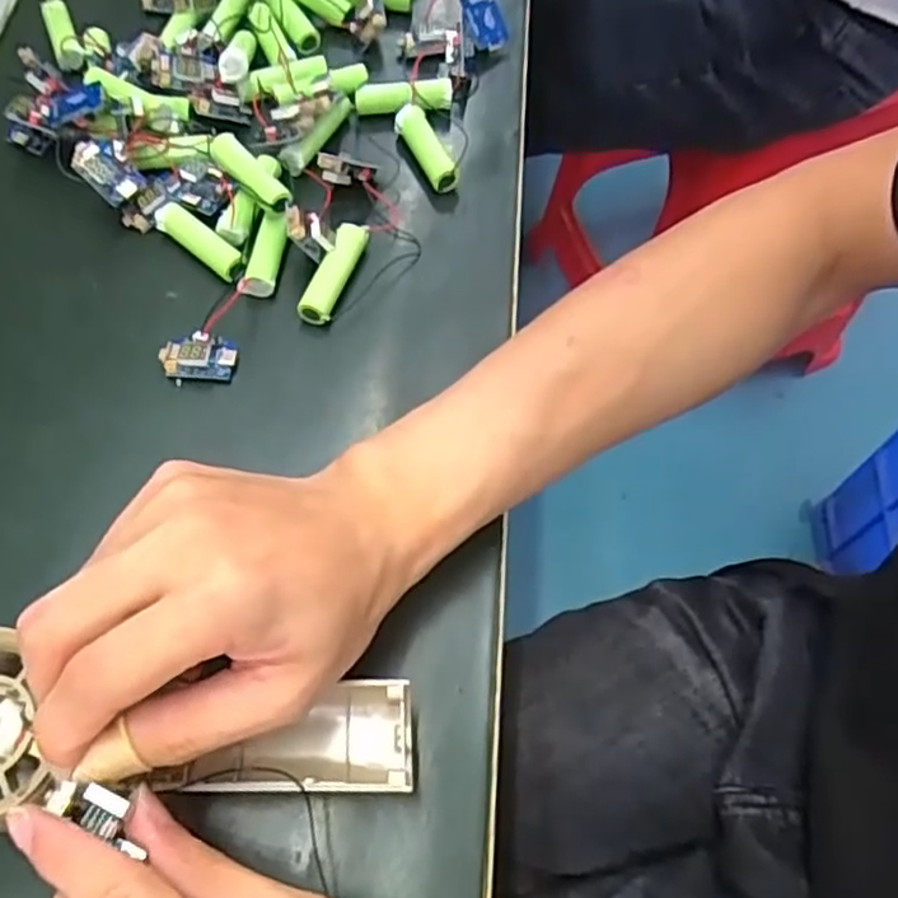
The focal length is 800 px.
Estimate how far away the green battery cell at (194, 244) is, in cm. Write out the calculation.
Endpoints: (157, 208), (239, 271)
Real span ≈ 4.8 cm
Span in pixels = sqrt((239 - 157)^2 + (271 - 208)^2) = 103 px
Distance from the camera = focal length * real span / span in pixels = 800 * 4.8 / 103 = 37.3 cm
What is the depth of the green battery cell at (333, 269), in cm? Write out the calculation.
Endpoints: (358, 225), (307, 323)
Real span ≈ 5.1 cm
Span in pixels = sqrt((358 - 307)^2 + (323 - 225)^2) = 110 px
Distance from the camera = focal length * real span / span in pixels = 800 * 5.1 / 110 = 37.1 cm
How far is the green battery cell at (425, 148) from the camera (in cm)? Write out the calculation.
Endpoints: (401, 107), (450, 191)
Real span ≈ 4.8 cm
Span in pixels = sqrt((450 - 401)^2 + (191 - 107)^2) = 97 px
Distance from the camera = focal length * real span / span in pixels = 800 * 4.8 / 97 = 39.6 cm
